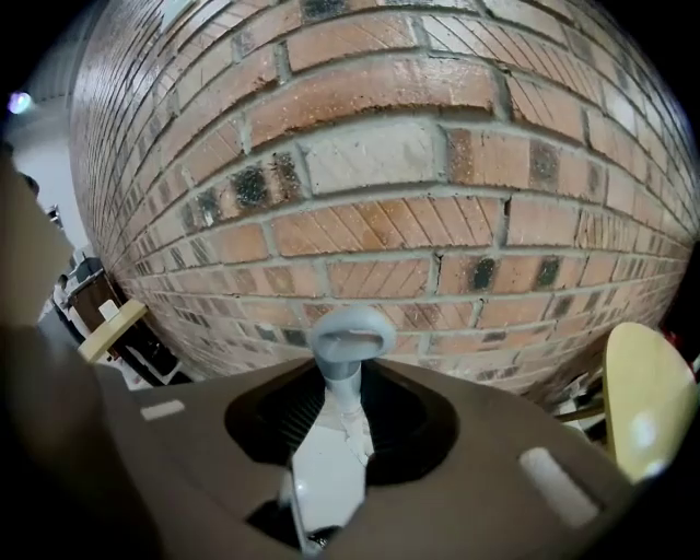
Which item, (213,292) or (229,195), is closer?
(229,195)

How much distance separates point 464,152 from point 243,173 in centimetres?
21.4

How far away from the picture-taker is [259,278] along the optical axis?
219 millimetres

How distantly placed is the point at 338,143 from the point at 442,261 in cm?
14.8

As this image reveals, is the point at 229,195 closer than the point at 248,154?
No

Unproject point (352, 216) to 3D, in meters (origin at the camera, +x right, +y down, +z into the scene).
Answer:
(0.003, -0.058, 0.150)

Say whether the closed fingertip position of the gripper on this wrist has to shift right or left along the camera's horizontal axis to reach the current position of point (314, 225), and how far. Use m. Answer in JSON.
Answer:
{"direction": "left", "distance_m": 0.029}

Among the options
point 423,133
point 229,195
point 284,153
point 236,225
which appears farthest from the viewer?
point 236,225

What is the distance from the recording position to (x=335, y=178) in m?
0.135

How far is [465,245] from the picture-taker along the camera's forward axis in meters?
0.142

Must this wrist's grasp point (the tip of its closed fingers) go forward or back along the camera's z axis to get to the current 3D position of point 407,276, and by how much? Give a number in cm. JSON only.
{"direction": "forward", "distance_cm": 6.6}

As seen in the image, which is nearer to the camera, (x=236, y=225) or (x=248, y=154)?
(x=248, y=154)

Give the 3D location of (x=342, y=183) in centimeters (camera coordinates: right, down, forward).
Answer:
(-0.6, -8.4, 13.6)

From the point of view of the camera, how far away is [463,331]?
199 mm

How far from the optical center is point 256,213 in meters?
0.167

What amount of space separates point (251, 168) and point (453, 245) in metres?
0.221

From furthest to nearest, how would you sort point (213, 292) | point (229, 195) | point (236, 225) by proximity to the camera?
point (213, 292) → point (236, 225) → point (229, 195)

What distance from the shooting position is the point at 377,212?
144 millimetres

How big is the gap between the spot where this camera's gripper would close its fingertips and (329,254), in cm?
10.7

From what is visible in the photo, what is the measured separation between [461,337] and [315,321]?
0.216 metres

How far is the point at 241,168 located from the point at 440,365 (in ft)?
1.317

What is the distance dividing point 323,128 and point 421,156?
0.086 meters

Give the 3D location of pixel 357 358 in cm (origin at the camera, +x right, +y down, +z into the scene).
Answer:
(0.4, 4.1, 8.0)

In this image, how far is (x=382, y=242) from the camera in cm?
15.9

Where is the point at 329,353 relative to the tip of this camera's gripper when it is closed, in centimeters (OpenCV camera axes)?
(-0.3, -1.4, -2.6)

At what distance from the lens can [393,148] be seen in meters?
0.112

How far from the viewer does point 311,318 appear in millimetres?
241
